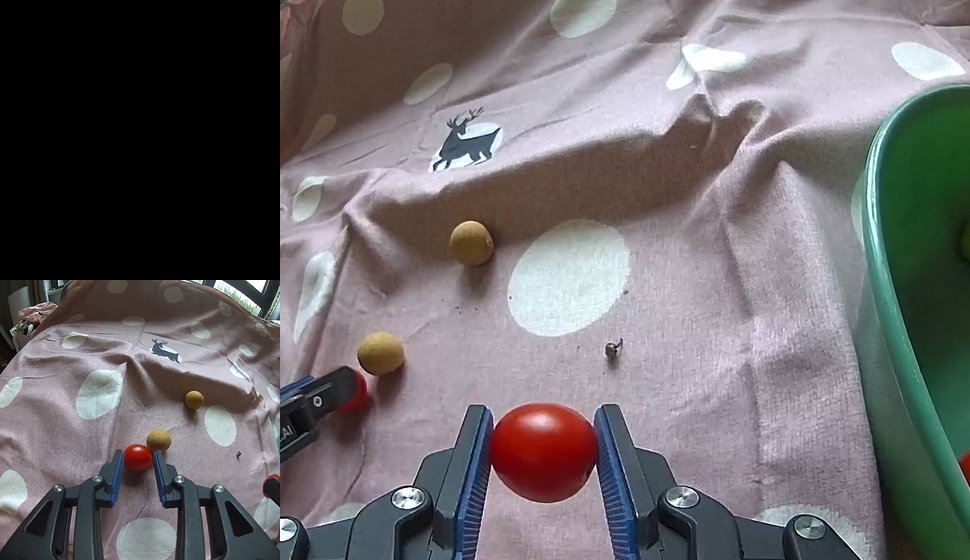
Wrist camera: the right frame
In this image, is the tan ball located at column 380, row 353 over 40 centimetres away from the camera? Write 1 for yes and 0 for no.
0

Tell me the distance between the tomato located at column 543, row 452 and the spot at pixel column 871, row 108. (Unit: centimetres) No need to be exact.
25 centimetres.

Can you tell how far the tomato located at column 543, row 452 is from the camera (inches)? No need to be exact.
4 inches.

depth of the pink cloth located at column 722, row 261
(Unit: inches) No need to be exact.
7 inches.

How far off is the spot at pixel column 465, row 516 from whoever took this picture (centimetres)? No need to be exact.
7 centimetres.

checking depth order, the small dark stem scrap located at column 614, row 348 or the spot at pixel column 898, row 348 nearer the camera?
The spot at pixel column 898, row 348.

